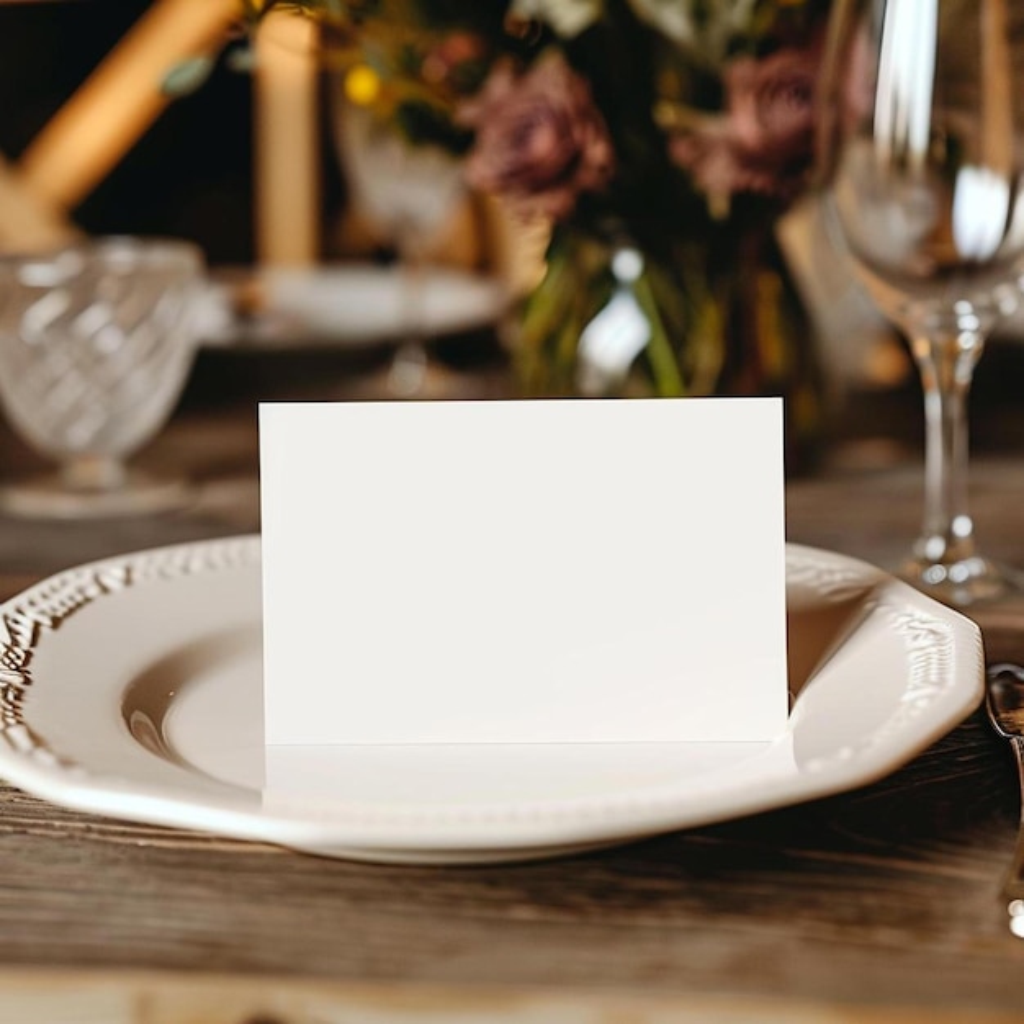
What's the camera depth reading for the glass vase at (674, 326) in cm? Answer: 115.4 centimetres
What's the camera depth reading for the spot at pixel (1010, 787) in cm? Answer: 83.0 centimetres
What's the camera depth reading for the wine glass at (399, 216) in cm? Answer: 148.8 centimetres
What's the camera depth reading for the wine glass stem at (946, 444) in cm? Answer: 104.1 centimetres
What's the camera depth reading for the spot at pixel (831, 699) in cm? Answer: 81.8 centimetres
